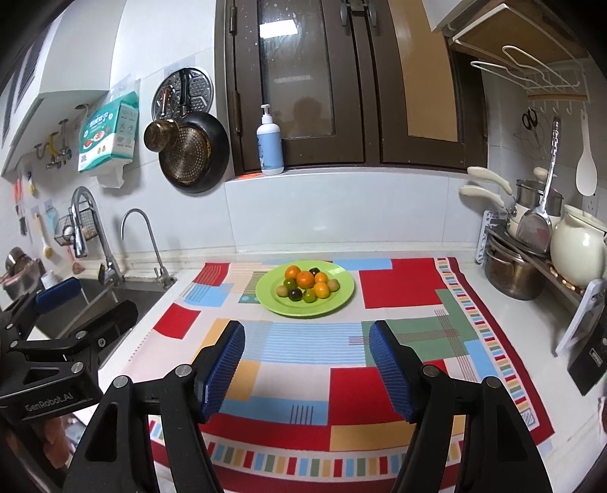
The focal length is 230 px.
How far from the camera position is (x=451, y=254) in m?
0.57

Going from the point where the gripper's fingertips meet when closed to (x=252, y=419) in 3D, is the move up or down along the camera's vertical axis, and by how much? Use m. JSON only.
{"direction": "down", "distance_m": 0.178}

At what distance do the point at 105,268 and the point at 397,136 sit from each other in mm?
1039

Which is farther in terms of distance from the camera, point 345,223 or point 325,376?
point 345,223

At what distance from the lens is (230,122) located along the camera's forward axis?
21.39 inches

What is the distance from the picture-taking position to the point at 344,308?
0.46 metres

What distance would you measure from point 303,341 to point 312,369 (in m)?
0.07

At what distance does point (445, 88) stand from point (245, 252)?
76.7 centimetres

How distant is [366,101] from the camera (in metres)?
0.49

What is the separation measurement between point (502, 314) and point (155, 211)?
0.98 meters

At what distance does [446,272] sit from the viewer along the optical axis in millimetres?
537

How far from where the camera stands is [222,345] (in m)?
0.09

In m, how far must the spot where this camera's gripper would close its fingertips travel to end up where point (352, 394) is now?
0.23

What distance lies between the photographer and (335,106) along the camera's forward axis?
0.51 meters

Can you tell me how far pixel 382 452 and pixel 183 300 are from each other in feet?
1.69

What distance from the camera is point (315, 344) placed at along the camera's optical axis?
0.38 meters

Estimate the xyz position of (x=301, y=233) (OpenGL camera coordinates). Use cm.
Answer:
(-1.4, 7.1, -61.3)

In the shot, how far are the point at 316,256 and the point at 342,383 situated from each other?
369mm

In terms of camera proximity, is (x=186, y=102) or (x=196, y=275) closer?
(x=186, y=102)

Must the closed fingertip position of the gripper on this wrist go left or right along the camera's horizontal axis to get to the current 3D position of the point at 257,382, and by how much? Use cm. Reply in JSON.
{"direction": "left", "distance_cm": 7.7}

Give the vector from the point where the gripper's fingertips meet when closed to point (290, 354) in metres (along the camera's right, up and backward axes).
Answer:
(-0.028, -0.118, -0.237)

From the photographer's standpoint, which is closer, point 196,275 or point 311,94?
point 311,94

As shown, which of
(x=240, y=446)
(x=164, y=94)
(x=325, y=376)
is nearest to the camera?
(x=240, y=446)

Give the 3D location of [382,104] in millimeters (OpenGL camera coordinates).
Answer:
(198, 408, -489)

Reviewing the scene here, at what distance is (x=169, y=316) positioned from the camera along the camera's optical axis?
1.470 feet

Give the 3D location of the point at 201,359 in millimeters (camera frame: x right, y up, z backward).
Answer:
(-42, -39, -80)

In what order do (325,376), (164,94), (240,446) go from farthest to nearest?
(164,94) → (325,376) → (240,446)
